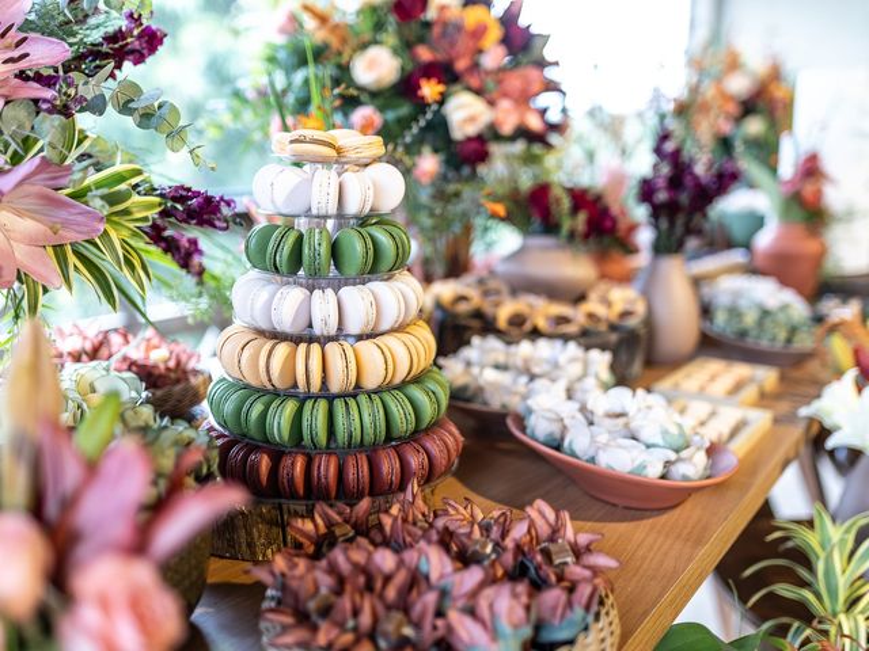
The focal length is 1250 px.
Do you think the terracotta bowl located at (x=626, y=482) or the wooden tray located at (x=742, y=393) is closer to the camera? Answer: terracotta bowl
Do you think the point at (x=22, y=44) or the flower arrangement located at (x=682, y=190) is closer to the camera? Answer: point at (x=22, y=44)
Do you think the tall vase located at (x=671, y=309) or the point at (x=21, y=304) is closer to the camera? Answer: point at (x=21, y=304)
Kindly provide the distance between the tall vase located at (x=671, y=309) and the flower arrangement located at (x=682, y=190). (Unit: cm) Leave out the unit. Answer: 20.6
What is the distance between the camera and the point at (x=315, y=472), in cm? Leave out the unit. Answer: 132.7
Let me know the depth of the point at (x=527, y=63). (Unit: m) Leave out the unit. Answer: 1.941
